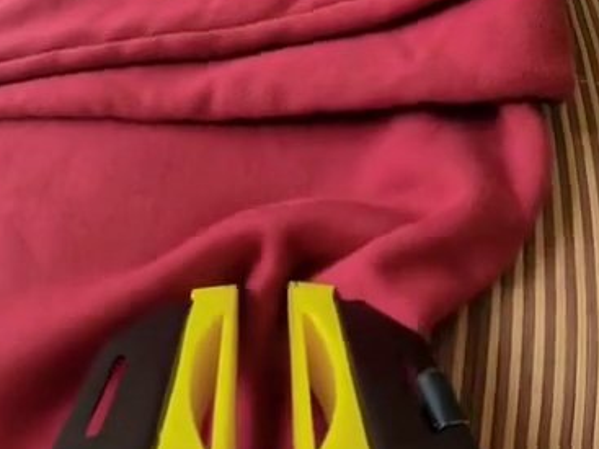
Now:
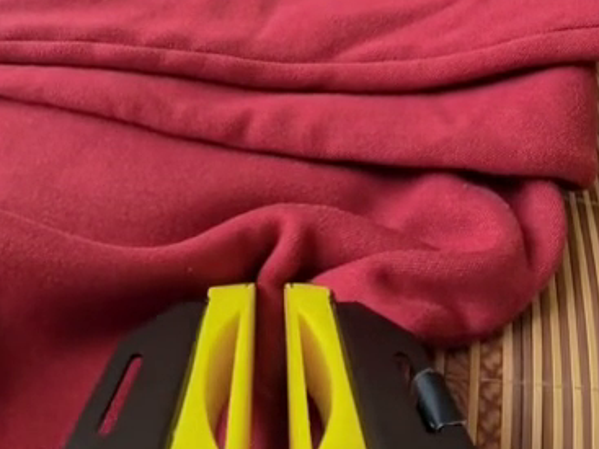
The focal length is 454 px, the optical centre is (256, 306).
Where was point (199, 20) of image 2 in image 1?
[154, 2]
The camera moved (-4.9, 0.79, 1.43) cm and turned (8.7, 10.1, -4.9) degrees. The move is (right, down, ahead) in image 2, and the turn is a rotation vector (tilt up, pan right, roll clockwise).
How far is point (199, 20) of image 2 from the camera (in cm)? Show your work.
Same point in image 1: (154, 2)
Lens distortion: too large to triangulate
Depth ≈ 18.0 cm
